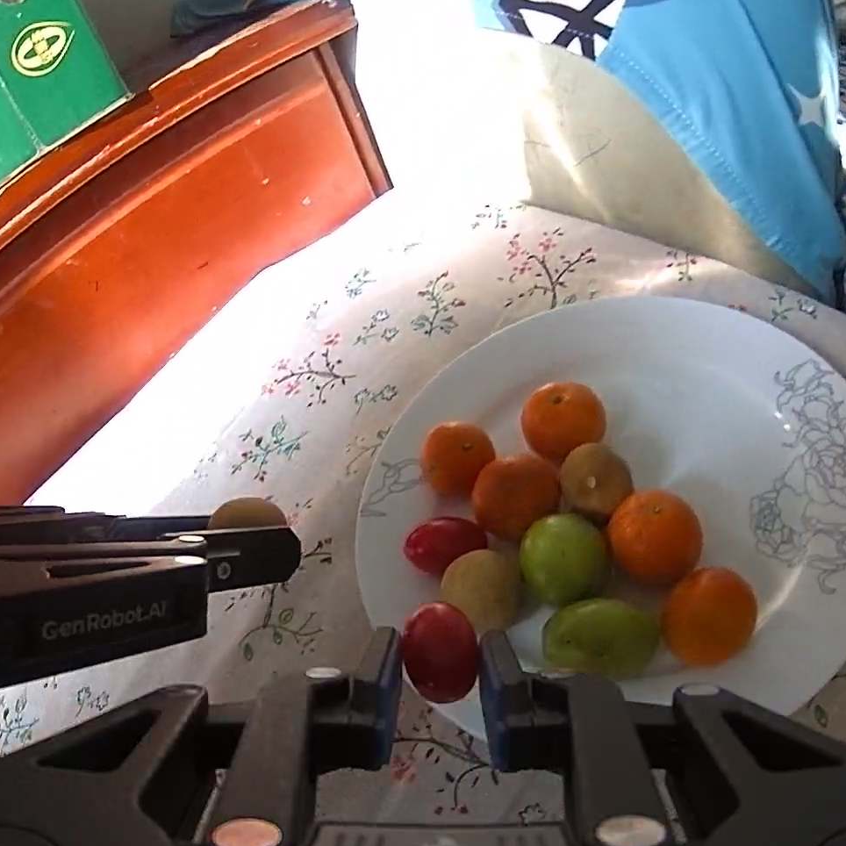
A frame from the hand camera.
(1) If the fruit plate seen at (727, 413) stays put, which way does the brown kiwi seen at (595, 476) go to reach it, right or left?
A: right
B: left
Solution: A
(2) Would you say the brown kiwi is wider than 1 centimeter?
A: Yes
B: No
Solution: A
